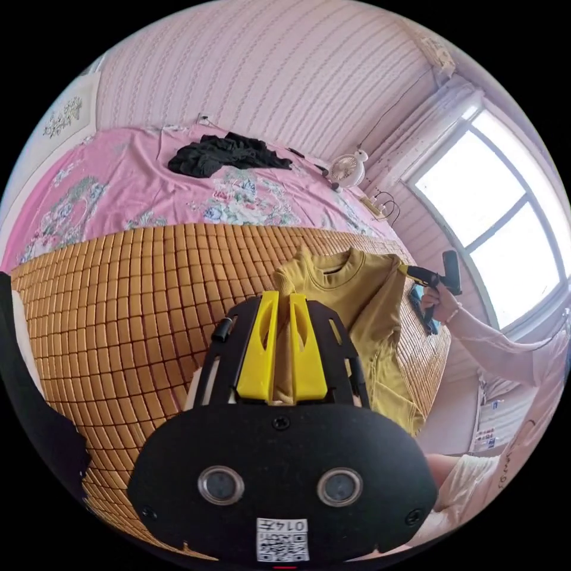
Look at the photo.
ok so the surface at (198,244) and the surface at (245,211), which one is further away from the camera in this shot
surface at (245,211)

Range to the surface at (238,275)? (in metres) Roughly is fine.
0.35

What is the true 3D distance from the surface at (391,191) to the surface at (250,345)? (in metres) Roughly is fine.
2.24

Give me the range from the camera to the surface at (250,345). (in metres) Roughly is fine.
0.08

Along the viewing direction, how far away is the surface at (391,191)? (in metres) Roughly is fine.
1.54

